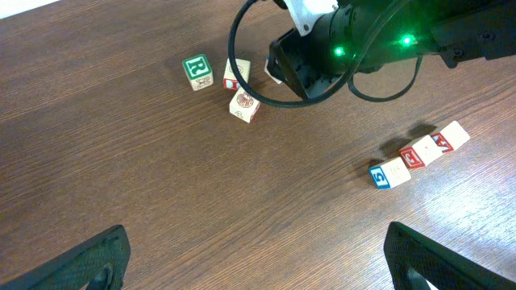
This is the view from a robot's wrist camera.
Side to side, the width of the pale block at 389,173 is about four centimetres.
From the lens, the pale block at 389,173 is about thirty-two centimetres away.
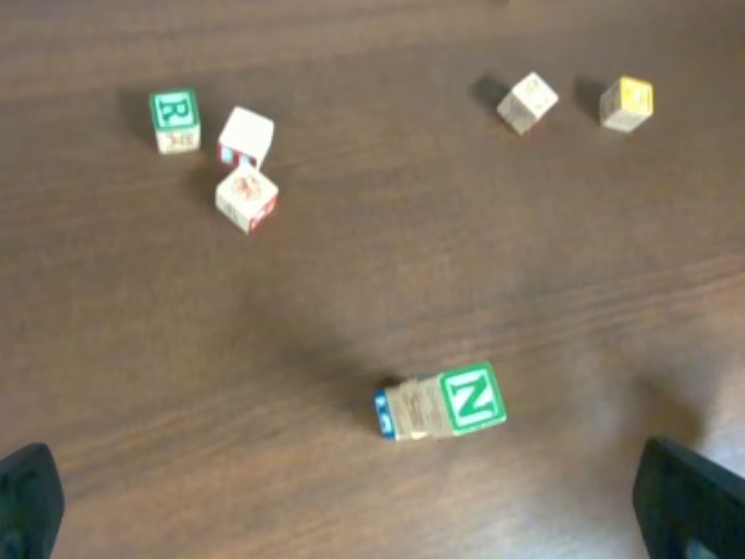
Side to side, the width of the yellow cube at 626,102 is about four centimetres.
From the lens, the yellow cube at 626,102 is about forty-nine centimetres away.
